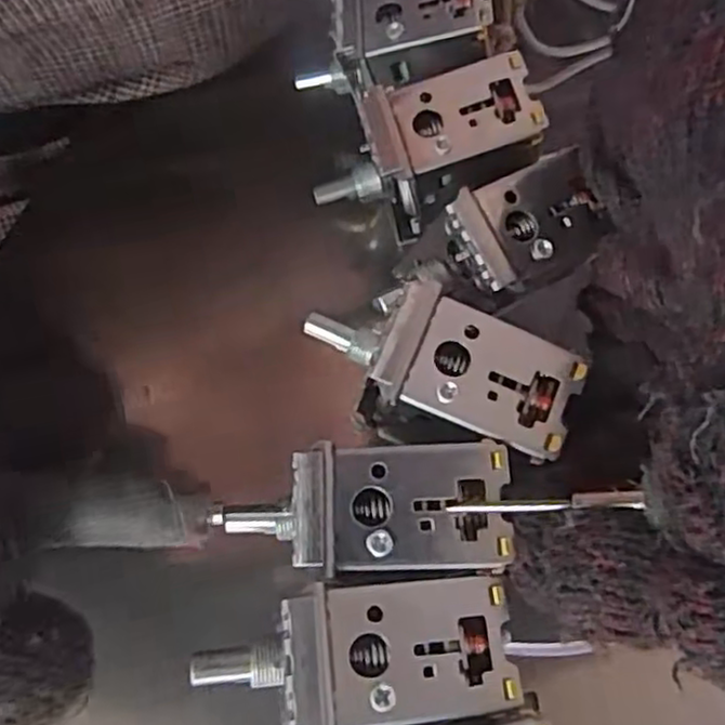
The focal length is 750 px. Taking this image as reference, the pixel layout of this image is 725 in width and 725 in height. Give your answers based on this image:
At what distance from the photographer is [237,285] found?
27.4 centimetres

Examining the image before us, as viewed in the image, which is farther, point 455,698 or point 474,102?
point 474,102

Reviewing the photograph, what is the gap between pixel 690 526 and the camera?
98 millimetres

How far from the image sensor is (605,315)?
16.1 centimetres

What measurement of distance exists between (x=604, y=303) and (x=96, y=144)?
18.1 centimetres

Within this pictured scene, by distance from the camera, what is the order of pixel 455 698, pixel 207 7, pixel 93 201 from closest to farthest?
pixel 455 698, pixel 207 7, pixel 93 201

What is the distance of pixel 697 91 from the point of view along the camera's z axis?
11.9 cm

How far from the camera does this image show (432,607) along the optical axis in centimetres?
12.7

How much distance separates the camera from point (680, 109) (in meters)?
0.12

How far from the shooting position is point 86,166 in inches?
10.06

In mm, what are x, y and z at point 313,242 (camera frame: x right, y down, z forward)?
(-18, -43, 273)

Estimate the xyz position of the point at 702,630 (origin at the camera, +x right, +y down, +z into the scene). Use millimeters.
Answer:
(44, 34, 97)

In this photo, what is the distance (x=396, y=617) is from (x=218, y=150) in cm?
19.2

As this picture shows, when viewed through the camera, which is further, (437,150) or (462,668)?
(437,150)

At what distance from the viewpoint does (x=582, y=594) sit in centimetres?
11.3

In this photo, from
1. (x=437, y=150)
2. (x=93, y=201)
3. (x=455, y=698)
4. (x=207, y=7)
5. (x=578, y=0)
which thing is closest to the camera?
(x=455, y=698)

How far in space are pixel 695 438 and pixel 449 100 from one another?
0.10 m

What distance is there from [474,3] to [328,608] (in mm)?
140

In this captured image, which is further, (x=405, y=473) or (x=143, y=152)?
(x=143, y=152)

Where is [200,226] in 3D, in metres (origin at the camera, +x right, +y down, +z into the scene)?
(-0.058, -0.049, 0.271)

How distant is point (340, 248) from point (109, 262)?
0.08m

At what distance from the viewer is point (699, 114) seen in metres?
0.12

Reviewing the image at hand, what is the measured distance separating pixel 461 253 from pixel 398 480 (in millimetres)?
47
